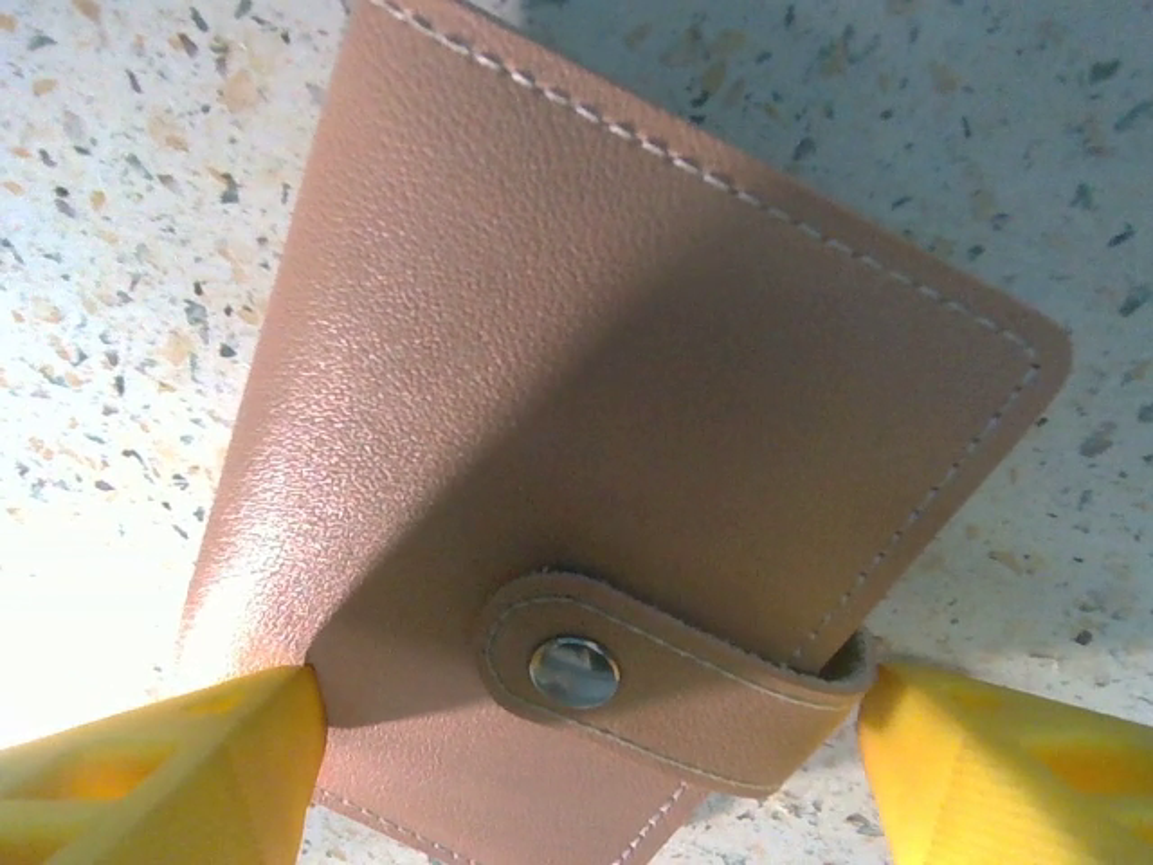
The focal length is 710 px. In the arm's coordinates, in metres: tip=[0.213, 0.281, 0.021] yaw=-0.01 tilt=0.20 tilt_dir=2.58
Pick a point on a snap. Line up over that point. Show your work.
Snap: pixel (573, 669)
Where the gripper would land: (589, 701)
Offset right in the picture ≈ 0.000 m
Offset up in the picture ≈ 0.014 m
Picture right, in the arm's axes = (cos(yaw), sin(yaw)) = (cos(-0.01), sin(-0.01)) = (1.000, -0.010)
Picture up, in the arm's axes = (-sin(yaw), cos(yaw)) = (0.010, 1.000)
Move = offset right · picture right + offset up · picture up = 0.000 · (1.000, -0.010) + 0.014 · (0.010, 1.000) = (0.000, 0.014) m
New position = tip + move = (0.213, 0.281) + (0.000, 0.014) = (0.213, 0.295) m
Distance to move = √(0.000² + 0.014²) = 0.014 m
Already lined up (within 0.02 m)? 0.014 < 0.02, so yes
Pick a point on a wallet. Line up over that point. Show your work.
Wallet: pixel (613, 415)
Where the gripper would land: (589, 701)
Offset right in the picture ≈ 0.005 m
Offset up in the picture ≈ 0.043 m
Picture right, in the arm's axes = (cos(yaw), sin(yaw)) = (cos(-0.01), sin(-0.01)) = (1.000, -0.010)
Picture up, in the arm's axes = (-sin(yaw), cos(yaw)) = (0.010, 1.000)
Move = offset right · picture right + offset up · picture up = 0.005 · (1.000, -0.010) + 0.043 · (0.010, 1.000) = (0.005, 0.043) m
New position = tip + move = (0.213, 0.281) + (0.005, 0.043) = (0.218, 0.324) m
Distance to move = √(0.005² + 0.043²) = 0.043 m
Already lined up (within 0.02 m)? 0.043 ≥ 0.02, so no
